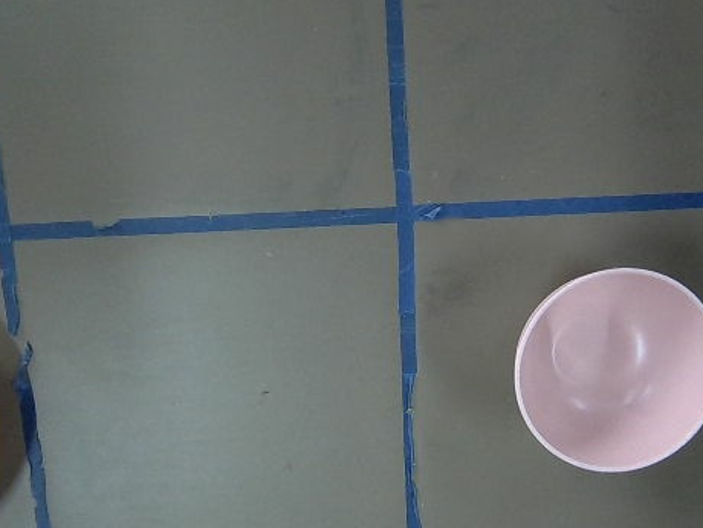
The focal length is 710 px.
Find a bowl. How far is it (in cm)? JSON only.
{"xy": [619, 354], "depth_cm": 45.2}
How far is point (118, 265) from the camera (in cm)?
43.3
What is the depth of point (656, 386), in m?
0.444
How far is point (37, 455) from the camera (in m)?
0.452
